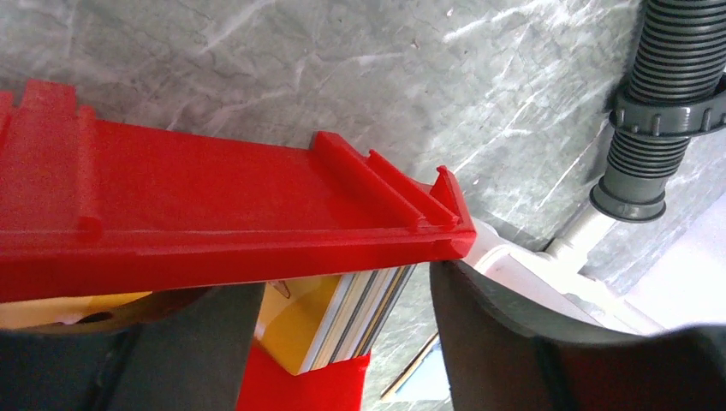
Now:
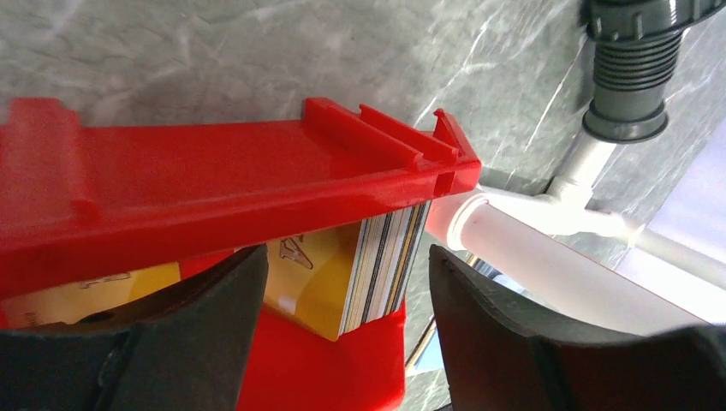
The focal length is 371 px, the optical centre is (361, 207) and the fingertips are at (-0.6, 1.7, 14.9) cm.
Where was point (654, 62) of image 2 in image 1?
[663, 157]
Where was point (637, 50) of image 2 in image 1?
[650, 144]
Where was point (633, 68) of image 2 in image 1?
[644, 158]
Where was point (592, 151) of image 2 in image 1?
[590, 221]
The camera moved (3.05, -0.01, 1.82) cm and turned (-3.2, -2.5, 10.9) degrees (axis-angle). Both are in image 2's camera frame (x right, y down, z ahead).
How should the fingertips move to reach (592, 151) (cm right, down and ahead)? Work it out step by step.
In image 1: (590, 221)
Lens distortion: small, but the shift is too small to rely on once the turn is undone
Depth by eye ≈ 31.0 cm
Right of the camera ≈ 19.5 cm
Down from the camera ≈ -4.7 cm
From the fingertips = (right, down, depth) - fingertips = (19.5, -4.7, 31.0) - (-0.6, 1.7, 14.9) = (20.1, -6.4, 16.1) cm
Would the fingertips close on that exact spot? no
